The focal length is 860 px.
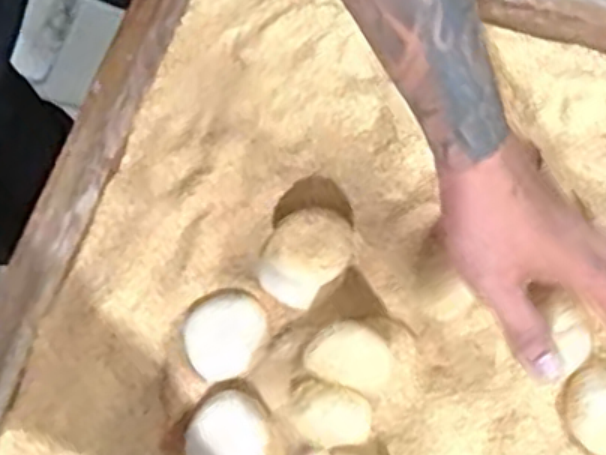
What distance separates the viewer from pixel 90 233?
1.985 feet

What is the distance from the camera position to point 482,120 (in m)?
0.42

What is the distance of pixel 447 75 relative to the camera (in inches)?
16.03

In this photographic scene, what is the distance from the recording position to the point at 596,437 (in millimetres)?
492

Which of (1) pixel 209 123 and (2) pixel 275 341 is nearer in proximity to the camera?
(2) pixel 275 341

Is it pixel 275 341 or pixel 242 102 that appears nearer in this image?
pixel 275 341

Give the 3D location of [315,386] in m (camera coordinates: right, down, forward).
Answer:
(0.009, 0.087, 0.497)

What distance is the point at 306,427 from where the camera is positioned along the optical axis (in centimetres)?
50.7

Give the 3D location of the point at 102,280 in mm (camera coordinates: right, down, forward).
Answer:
(-127, 32, 592)

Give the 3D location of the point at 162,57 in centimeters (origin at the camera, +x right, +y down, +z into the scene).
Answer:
(-9.8, -12.2, 62.6)

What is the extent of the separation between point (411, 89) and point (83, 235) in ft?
0.90

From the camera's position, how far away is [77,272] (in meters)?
0.59

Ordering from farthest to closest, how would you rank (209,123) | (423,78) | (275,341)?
1. (209,123)
2. (275,341)
3. (423,78)

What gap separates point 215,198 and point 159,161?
4.7 centimetres

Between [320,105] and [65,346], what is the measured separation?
9.00 inches

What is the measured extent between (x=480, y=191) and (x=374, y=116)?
0.18 meters

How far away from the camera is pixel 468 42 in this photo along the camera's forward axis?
0.40 metres

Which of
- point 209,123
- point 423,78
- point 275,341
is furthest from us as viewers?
point 209,123

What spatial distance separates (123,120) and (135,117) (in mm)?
12

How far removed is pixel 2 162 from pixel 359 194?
318mm

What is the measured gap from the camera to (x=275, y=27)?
0.64 metres

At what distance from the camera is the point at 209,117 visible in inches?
24.07

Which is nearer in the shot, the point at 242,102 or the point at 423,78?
the point at 423,78
